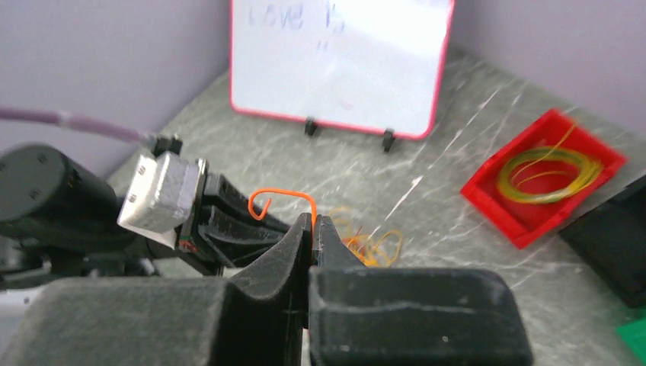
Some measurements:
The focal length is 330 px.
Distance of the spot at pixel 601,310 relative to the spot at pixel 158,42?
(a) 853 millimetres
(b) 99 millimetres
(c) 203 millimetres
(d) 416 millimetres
a

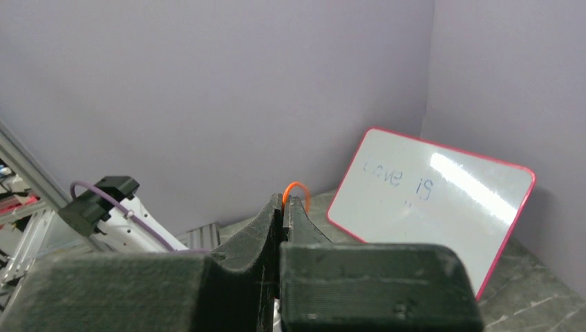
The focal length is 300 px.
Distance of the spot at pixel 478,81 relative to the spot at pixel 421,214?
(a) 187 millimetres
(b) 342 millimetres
b

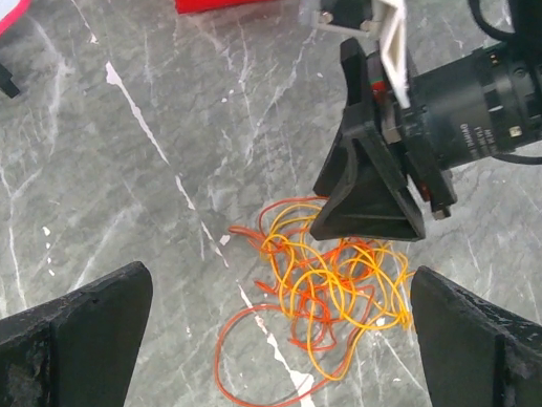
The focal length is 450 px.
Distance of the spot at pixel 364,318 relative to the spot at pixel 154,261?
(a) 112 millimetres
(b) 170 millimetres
b

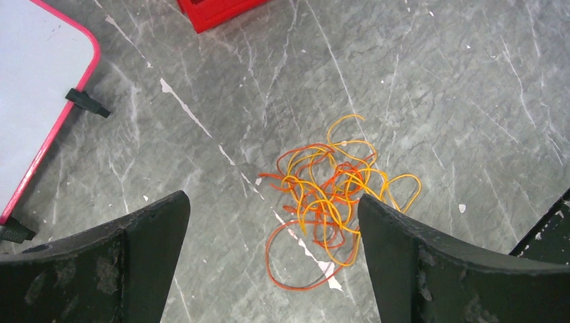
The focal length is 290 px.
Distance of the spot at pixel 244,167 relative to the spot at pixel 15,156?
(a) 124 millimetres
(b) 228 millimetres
b

